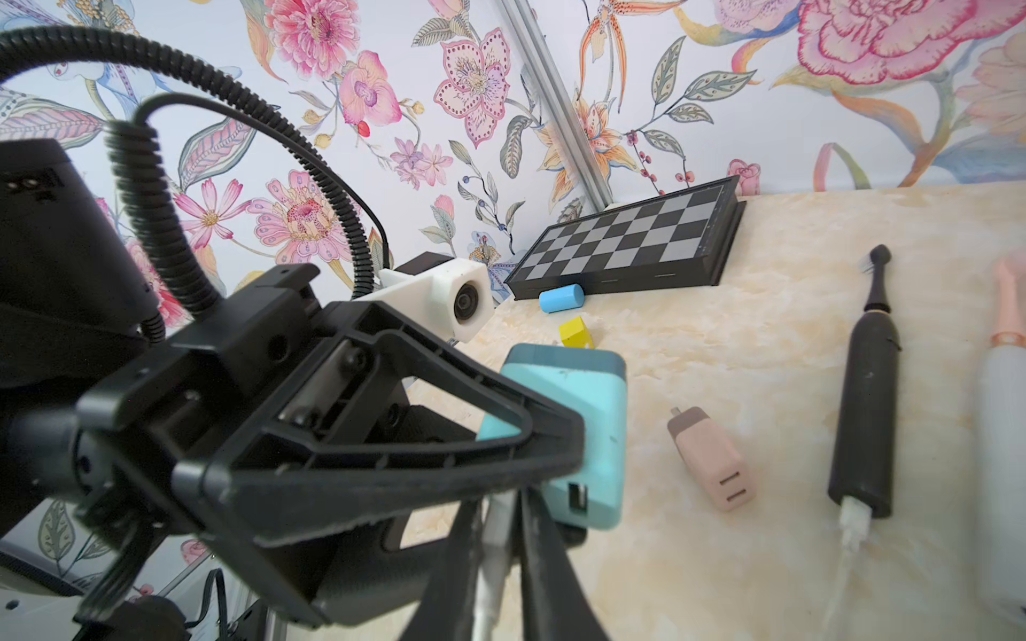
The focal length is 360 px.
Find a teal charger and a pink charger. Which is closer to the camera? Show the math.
Teal charger: at (582, 377), depth: about 11.1 cm
Pink charger: at (710, 455), depth: about 22.1 cm
Compare the depths: 11.1 < 22.1
Closer: teal charger
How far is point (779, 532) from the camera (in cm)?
20.8
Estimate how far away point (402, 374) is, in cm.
11.6
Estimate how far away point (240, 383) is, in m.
0.091
